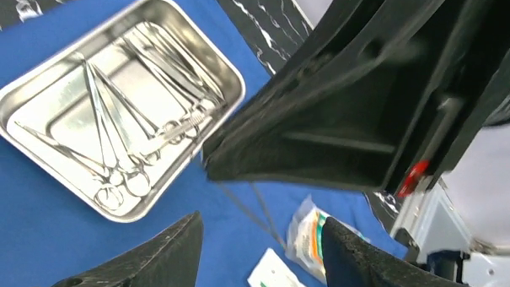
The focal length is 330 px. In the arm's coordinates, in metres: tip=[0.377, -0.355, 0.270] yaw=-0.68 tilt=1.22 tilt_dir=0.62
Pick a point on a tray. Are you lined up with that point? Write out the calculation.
Tray: pixel (47, 106)
Going straight down, the gripper lands at: (124, 245)
Gap right in the image ~ -0.088 m
Gap up in the image ~ 0.133 m
Image right, in the arm's axes = (cos(yaw), sin(yaw)) = (cos(-0.68), sin(-0.68)) = (0.778, -0.629)
Image up, in the arm's axes = (-sin(yaw), cos(yaw)) = (0.629, 0.778)
Move = gap right * image right + gap up * image up = -0.088 * (0.778, -0.629) + 0.133 * (0.629, 0.778) = (0.015, 0.159) m
Target = tip + move = (0.377, -0.355) + (0.015, 0.159) = (0.392, -0.196) m
Distance to move = sqrt(0.015**2 + 0.159**2) = 0.160 m
Lined up (within 0.02 m)? 0.160 >= 0.02, so no
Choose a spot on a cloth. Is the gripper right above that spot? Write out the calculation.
Cloth: pixel (55, 239)
Going straight down, the gripper lands at: (124, 245)
Gap right in the image ~ -0.062 m
Gap up in the image ~ 0.002 m
Image right, in the arm's axes = (cos(yaw), sin(yaw)) = (cos(-0.68), sin(-0.68)) = (0.778, -0.629)
Image up, in the arm's axes = (-sin(yaw), cos(yaw)) = (0.629, 0.778)
Move = gap right * image right + gap up * image up = -0.062 * (0.778, -0.629) + 0.002 * (0.629, 0.778) = (-0.047, 0.041) m
Target = tip + move = (0.377, -0.355) + (-0.047, 0.041) = (0.330, -0.314) m
Distance to move = sqrt((-0.047)**2 + 0.041**2) = 0.062 m
Lined up (within 0.02 m)? 0.062 >= 0.02, so no
